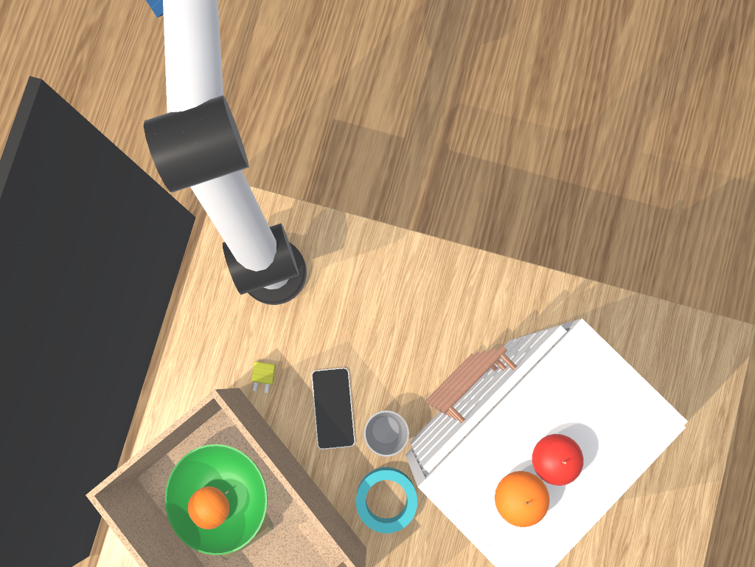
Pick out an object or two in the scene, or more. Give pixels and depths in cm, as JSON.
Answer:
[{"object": "phone", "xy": [333, 408], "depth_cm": 144.2}]

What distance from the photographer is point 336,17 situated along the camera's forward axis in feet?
7.52

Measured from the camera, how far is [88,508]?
6.494ft

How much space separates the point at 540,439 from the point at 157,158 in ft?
1.95

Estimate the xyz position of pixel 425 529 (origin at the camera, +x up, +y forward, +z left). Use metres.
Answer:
(-0.456, 1.423, -0.090)

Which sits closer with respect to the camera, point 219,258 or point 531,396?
point 531,396

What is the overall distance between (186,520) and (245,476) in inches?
5.06

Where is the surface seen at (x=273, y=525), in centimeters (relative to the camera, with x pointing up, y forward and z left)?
(-44.1, 140.2, 19.1)

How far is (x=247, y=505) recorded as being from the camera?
1367mm

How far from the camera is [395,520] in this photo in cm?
138.2

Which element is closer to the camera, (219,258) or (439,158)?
(219,258)

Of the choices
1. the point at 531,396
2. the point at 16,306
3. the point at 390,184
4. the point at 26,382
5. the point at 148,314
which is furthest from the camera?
the point at 390,184

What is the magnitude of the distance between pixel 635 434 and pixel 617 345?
1.569 ft

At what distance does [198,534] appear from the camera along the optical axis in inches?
53.23

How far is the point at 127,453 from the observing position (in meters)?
2.13

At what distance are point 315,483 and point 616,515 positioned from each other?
1.850ft

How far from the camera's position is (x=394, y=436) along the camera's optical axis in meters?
1.44

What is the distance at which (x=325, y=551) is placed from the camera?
1415 mm
